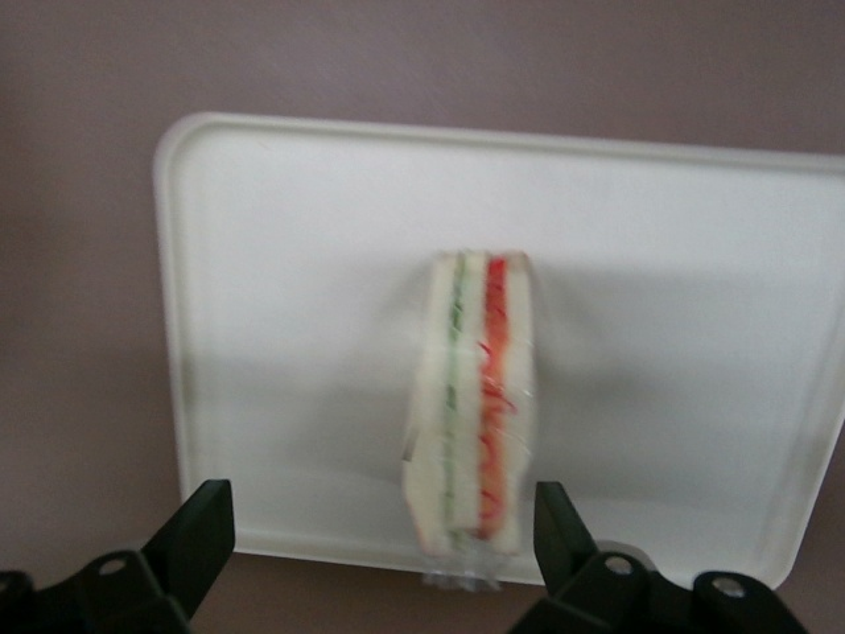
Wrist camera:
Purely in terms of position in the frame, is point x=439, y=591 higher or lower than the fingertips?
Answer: Lower.
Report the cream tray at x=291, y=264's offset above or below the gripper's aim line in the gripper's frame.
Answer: Up 6.4cm.
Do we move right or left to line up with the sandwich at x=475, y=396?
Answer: Right.
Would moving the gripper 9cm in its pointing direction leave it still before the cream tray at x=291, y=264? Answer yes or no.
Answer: Yes.
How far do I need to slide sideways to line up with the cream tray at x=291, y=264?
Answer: Left 6.1cm.
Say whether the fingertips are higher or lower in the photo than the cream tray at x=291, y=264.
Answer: Lower.
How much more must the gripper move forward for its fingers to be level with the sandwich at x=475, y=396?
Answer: Approximately 6.0cm.
